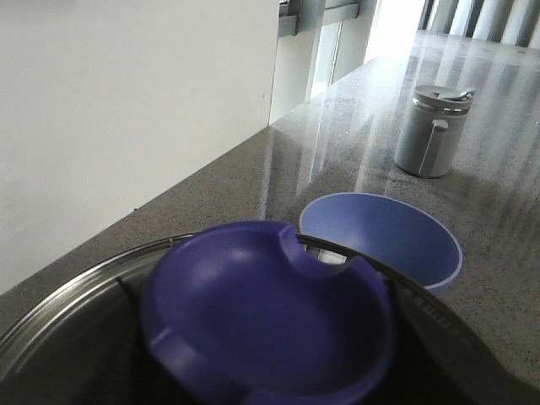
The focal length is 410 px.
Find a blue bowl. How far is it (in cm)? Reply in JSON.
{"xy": [385, 228], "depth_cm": 45.1}
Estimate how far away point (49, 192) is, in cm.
36.6
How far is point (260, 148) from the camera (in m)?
0.673
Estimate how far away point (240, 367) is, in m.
0.094
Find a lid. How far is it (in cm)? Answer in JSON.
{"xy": [437, 96], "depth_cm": 62.0}
